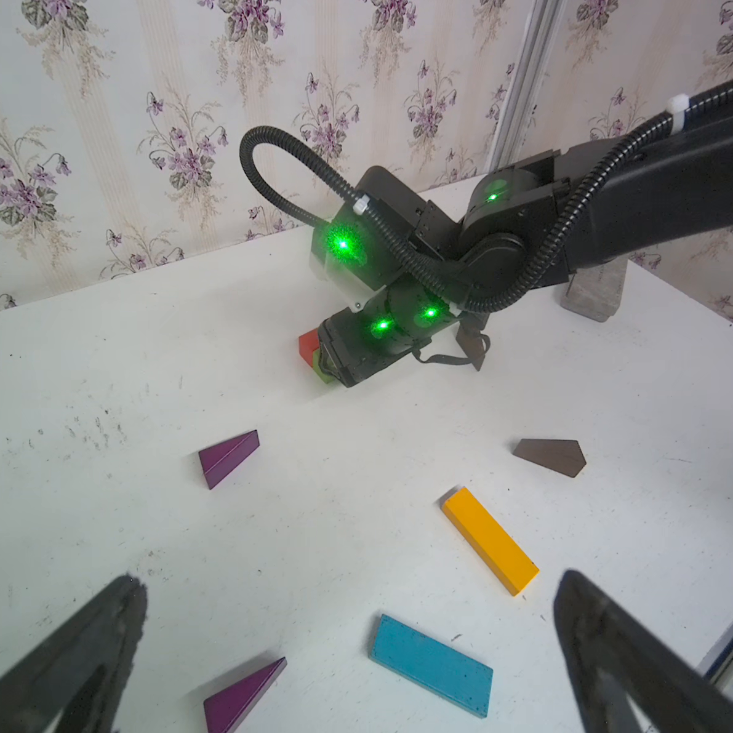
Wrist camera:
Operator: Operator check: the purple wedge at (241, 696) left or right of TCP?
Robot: left
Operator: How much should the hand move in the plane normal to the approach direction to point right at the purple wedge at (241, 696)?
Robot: left 7.4 centimeters, down 23.5 centimeters
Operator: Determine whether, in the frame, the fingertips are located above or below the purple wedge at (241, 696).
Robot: above
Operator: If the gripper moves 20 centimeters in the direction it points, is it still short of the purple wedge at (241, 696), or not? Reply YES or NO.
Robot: NO
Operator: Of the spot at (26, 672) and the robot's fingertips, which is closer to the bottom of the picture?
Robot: the spot at (26, 672)
